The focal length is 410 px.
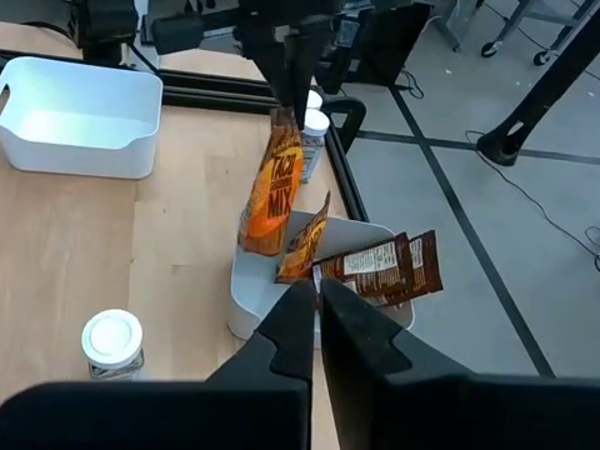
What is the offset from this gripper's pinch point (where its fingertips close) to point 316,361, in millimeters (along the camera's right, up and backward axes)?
(15, -134, -345)

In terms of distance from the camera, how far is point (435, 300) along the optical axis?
64.43 inches

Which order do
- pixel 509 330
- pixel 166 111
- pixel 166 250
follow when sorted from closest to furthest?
pixel 166 250 → pixel 166 111 → pixel 509 330

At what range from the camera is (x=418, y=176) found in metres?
2.111

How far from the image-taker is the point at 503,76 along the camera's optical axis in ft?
10.482

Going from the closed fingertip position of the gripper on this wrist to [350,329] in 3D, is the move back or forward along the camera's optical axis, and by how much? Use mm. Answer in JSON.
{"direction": "back", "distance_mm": 33}

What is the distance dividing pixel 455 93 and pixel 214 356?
2848mm

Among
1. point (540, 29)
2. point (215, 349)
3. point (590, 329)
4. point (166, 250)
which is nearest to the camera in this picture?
point (215, 349)

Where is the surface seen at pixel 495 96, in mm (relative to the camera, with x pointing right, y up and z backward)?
(1373, 903, -2941)

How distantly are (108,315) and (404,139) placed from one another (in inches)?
85.72

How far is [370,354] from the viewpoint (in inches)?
2.64

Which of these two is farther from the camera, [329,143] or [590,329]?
[590,329]

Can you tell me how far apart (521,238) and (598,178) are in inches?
39.67

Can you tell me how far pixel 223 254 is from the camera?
50.1cm

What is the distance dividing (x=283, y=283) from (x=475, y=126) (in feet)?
8.114

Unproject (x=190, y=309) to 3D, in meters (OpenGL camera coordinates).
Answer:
(-0.123, -0.094, -0.445)

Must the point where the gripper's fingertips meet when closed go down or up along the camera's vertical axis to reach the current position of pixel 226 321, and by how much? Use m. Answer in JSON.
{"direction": "down", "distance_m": 0.089}

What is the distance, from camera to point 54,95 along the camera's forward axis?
1.787 ft

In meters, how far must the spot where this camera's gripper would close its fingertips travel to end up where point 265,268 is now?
0.399

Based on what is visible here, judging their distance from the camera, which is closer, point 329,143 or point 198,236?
point 198,236

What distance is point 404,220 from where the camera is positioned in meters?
1.879

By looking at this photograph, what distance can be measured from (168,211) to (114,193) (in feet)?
0.243

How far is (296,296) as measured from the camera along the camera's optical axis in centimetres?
9.3

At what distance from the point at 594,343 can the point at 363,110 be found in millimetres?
1629

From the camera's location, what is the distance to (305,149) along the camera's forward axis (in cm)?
56.4

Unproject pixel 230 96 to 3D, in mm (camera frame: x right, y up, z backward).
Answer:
(-119, 218, -682)

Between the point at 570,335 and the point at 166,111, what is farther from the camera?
the point at 570,335
